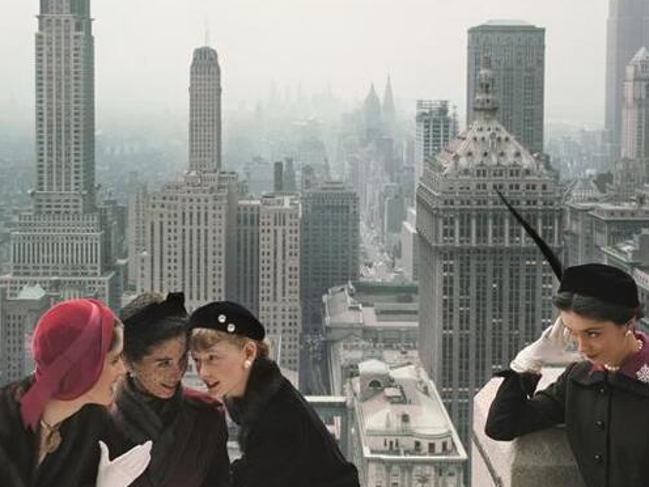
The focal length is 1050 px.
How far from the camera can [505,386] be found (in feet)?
5.42

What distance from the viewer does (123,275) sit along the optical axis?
435 cm

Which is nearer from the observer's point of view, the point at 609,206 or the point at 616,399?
the point at 616,399

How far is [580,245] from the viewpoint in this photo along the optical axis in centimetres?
460

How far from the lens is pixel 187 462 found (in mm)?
1493

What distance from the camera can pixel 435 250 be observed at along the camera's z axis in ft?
29.0

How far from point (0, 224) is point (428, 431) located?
292cm

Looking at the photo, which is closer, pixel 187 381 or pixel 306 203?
pixel 187 381

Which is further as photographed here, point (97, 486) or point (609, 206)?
point (609, 206)

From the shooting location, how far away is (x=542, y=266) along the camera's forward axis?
266 inches

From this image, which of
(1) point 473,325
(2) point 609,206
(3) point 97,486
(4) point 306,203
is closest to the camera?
(3) point 97,486

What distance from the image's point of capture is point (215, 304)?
150 cm

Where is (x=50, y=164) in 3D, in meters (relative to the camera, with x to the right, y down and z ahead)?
(-1.93, -0.56, 7.42)

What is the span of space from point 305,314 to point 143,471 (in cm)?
487

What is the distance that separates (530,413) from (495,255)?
6.73 meters

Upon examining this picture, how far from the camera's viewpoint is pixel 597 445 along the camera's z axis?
1.59m

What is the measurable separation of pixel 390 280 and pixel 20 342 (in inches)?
282

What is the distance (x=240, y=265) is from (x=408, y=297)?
4.37m

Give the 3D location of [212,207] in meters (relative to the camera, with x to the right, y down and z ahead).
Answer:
(-0.63, -0.20, 5.91)

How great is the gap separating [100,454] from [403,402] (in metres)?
4.19

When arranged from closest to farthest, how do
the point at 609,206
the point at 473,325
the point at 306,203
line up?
the point at 609,206 → the point at 306,203 → the point at 473,325

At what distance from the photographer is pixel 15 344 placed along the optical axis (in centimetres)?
219

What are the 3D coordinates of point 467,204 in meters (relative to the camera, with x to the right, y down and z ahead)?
(1.05, -0.28, 7.72)
